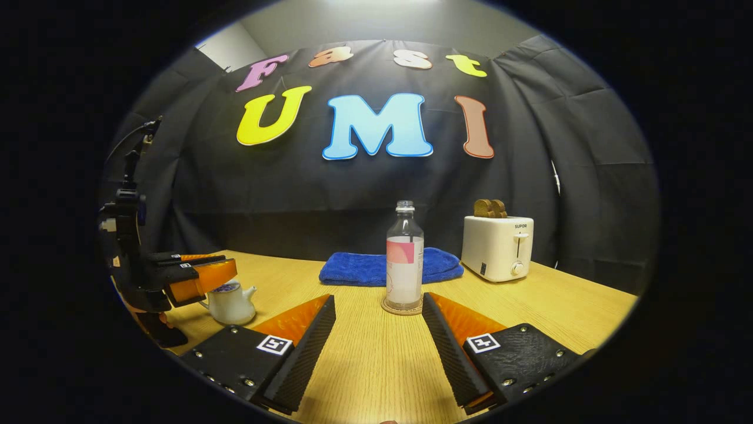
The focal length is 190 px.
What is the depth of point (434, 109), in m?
0.576
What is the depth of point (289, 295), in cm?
31.3
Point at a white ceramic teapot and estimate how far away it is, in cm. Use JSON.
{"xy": [233, 296], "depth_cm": 17.5}
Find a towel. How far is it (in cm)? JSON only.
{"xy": [351, 268], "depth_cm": 42.8}
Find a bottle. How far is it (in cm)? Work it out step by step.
Location: (403, 233)
Edge pixels: (386, 255), (422, 256)
Size in pixels = sqrt((422 - 386)^2 + (256 - 255)^2) = 36 px
True size: about 5.6 cm
Depth = focal length * true size / size in pixels = 190 * 5.6 / 36 = 29.6 cm
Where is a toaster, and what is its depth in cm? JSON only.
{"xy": [497, 237], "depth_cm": 33.6}
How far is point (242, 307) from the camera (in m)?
0.182
